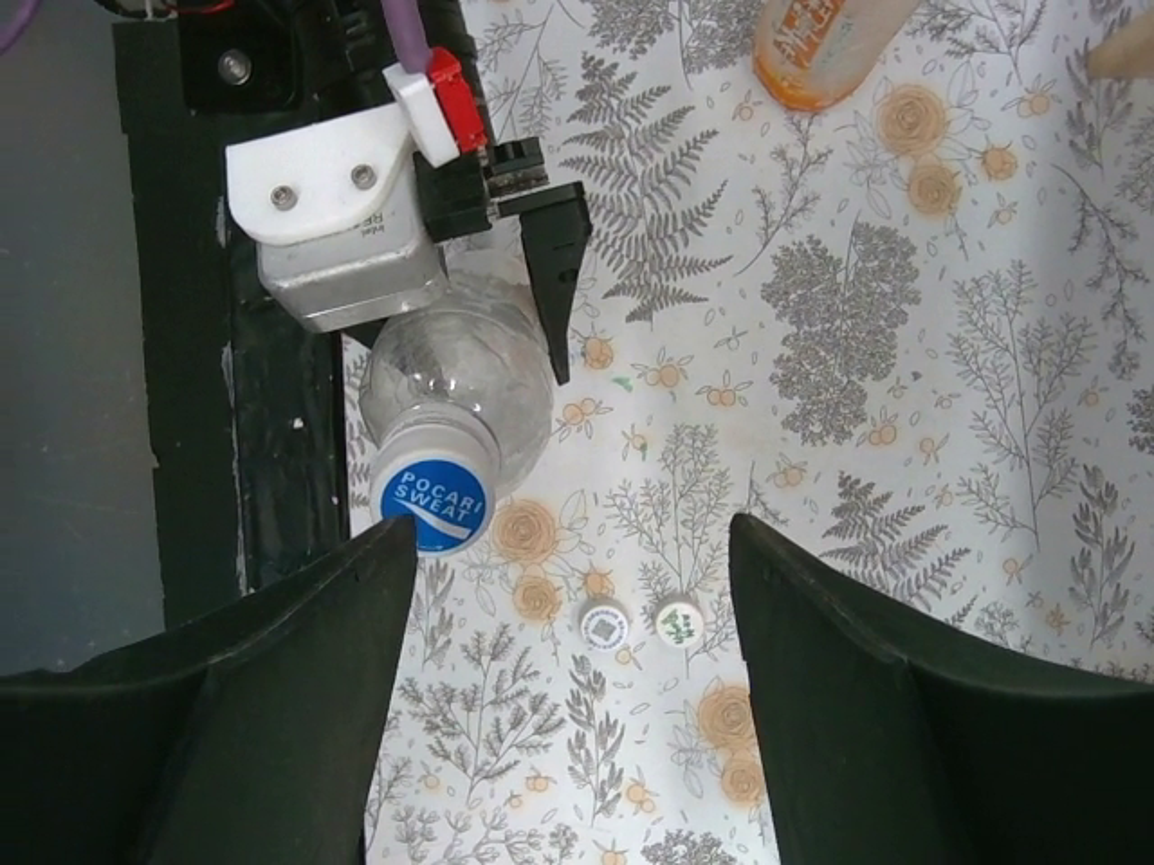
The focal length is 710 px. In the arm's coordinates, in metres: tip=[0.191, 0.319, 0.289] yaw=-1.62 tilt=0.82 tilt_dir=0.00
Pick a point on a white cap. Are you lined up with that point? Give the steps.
White cap: at (435, 469)
Where the gripper would land if it went straight down: (599, 450)
Gap right in the image ≈ -0.032 m
Gap up in the image ≈ 0.011 m, ignoring height (the point only appears below the landing spot because of the viewpoint)
Image right, in the arm's axes = (cos(yaw), sin(yaw)) = (cos(-1.62), sin(-1.62)) = (-0.049, -0.999)
Image up, in the arm's axes = (-sin(yaw), cos(yaw)) = (0.999, -0.049)
Move = gap right × image right + gap up × image up = -0.032 × (-0.049, -0.999) + 0.011 × (0.999, -0.049) = (0.013, 0.031) m
Goal = tip + move = (0.191, 0.319) + (0.013, 0.031) = (0.204, 0.350) m
Length of the move = √(0.013² + 0.031²) = 0.034 m
Lined up (within 0.02 m)? 0.034 ≥ 0.02, so no
